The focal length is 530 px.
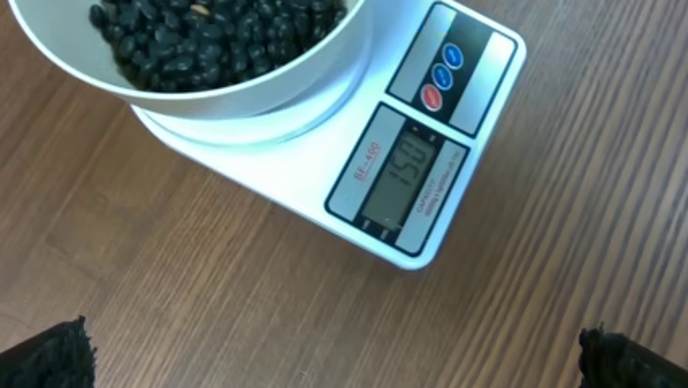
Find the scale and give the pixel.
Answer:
(467,120)

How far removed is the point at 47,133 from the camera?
310mm

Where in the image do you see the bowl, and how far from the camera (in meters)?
(49, 31), 0.225 meters

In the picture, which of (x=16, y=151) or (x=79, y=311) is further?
(x=16, y=151)

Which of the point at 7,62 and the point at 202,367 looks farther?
the point at 7,62

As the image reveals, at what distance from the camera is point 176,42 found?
254mm

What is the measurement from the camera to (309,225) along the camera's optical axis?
0.292 m

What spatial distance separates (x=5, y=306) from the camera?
0.935ft

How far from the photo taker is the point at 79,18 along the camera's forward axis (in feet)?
0.852

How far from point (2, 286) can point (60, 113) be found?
103 millimetres

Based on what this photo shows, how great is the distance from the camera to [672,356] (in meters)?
0.272

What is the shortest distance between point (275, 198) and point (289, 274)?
0.141 ft

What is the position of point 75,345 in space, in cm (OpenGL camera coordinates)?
(-4.6, -2.6, -9.1)

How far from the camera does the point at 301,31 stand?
0.258 metres

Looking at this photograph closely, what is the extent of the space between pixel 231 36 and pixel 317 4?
46 millimetres

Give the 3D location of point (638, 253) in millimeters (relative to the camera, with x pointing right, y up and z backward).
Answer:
(161, -32, -285)

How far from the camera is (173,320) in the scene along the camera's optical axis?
281 mm

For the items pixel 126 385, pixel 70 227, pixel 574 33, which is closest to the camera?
pixel 126 385

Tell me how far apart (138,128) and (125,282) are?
0.293 feet
